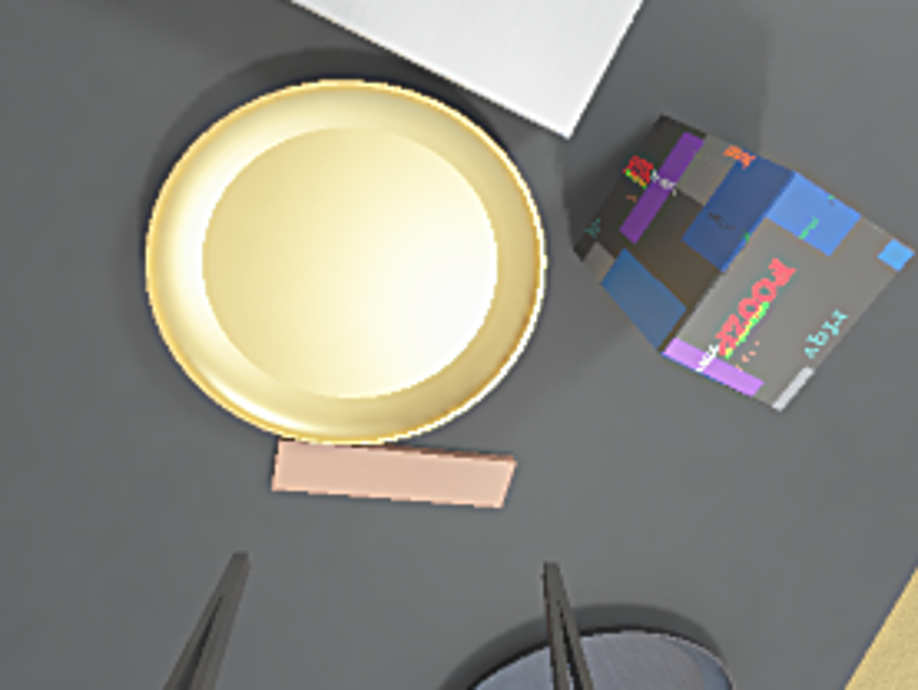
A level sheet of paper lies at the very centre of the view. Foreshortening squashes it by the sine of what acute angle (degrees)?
~60°.
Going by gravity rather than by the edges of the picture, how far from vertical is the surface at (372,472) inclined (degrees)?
~90°.
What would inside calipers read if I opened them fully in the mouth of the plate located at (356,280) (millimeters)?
~151 millimetres.
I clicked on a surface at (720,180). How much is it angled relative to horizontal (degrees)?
~90°.
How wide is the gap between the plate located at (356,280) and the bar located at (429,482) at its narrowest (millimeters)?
~11 millimetres.
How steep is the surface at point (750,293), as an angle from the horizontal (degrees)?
~0°.
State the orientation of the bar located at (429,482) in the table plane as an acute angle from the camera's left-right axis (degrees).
~13°.
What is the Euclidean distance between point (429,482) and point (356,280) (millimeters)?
~112 millimetres.
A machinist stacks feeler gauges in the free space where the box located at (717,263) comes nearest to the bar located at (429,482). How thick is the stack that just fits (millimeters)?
~105 millimetres.
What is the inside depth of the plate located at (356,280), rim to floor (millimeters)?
~11 millimetres.
